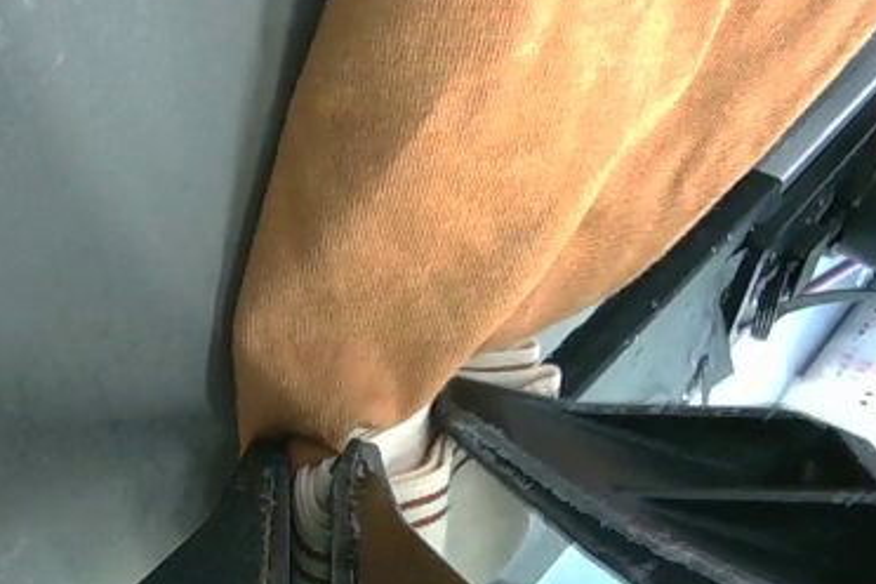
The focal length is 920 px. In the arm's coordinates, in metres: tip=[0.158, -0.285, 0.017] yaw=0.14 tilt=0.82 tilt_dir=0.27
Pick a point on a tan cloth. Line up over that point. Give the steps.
Tan cloth: at (556, 109)
Spot straight below the gripper: (266, 428)
Error right in the image ≈ 0.026 m
Error up in the image ≈ 0.060 m
Image right, in the arm's axes = (cos(yaw), sin(yaw)) = (cos(0.14), sin(0.14)) = (0.990, 0.140)
Image up, in the arm's axes = (-sin(yaw), cos(yaw)) = (-0.140, 0.990)
Move = error right × image right + error up × image up = 0.026 × (0.990, 0.140) + 0.060 × (-0.140, 0.990) = (0.017, 0.063) m
New position = tip + move = (0.158, -0.285) + (0.017, 0.063) = (0.175, -0.222) m
Length of the move = √(0.017² + 0.063²) = 0.065 m
Lined up already (within 0.02 m)? 0.065 ≥ 0.02, so no
